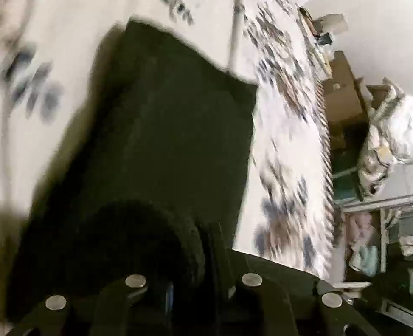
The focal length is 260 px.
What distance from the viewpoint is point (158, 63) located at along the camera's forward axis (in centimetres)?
27.4

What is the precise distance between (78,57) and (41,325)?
0.834 feet

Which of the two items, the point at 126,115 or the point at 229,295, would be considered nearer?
the point at 229,295

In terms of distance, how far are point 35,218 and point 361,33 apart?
6.860 ft

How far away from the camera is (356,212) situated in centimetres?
240.7

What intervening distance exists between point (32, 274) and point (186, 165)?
190 millimetres

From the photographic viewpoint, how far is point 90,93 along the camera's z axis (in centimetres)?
23.7

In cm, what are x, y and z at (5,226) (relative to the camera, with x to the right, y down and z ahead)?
(-15.7, 4.7, 15.6)

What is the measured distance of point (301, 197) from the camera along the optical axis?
57.0 cm

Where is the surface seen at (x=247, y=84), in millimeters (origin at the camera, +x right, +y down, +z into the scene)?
(71, -143, 425)

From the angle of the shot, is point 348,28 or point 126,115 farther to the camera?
point 348,28

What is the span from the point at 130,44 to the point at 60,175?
0.531 ft

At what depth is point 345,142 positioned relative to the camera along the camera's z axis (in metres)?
1.86

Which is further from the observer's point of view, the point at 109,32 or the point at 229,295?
the point at 109,32

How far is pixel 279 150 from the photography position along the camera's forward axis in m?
0.53

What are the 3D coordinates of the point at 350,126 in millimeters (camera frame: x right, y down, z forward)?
(1169, -326, 1850)

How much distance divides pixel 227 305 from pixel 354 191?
6.934ft

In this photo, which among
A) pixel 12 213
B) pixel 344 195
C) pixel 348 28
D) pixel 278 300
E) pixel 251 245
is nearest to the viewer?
pixel 278 300

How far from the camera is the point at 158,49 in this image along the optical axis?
28.1 cm

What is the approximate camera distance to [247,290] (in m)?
0.07

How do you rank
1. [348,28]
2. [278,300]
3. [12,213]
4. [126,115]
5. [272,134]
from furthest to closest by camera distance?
[348,28] → [272,134] → [126,115] → [12,213] → [278,300]

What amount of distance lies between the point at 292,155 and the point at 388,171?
143.5 cm

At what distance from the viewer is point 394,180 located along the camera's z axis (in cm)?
210.6
